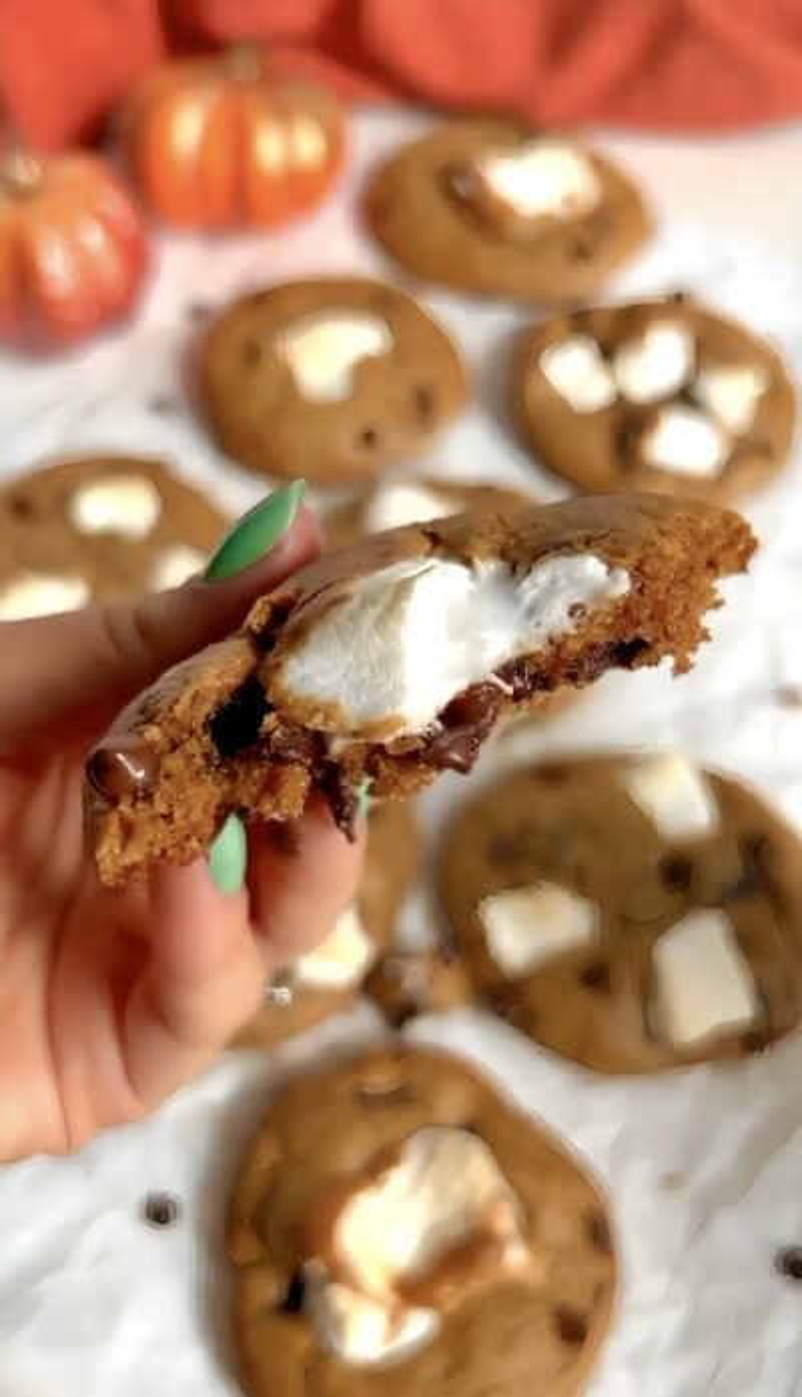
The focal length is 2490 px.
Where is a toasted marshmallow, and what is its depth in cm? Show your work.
Location: (428, 638)
Opposite edges: (271, 690), (620, 570)
Size in the image = sqrt((620 - 271)^2 + (690 - 570)^2) = 369 px
Physical size: about 4.6 cm
Depth = focal length * physical size / size in the image = 2490 * 4.6 / 369 = 31.0 cm
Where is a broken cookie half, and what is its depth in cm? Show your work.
Location: (399, 664)
Opposite edges: (87, 802), (736, 520)
Size in the image = sqrt((736 - 87)^2 + (802 - 520)^2) = 708 px
Physical size: about 8.8 cm
Depth = focal length * physical size / size in the image = 2490 * 8.8 / 708 = 30.9 cm
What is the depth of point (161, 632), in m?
0.356
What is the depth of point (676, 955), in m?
0.433
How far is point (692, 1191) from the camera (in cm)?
41.8
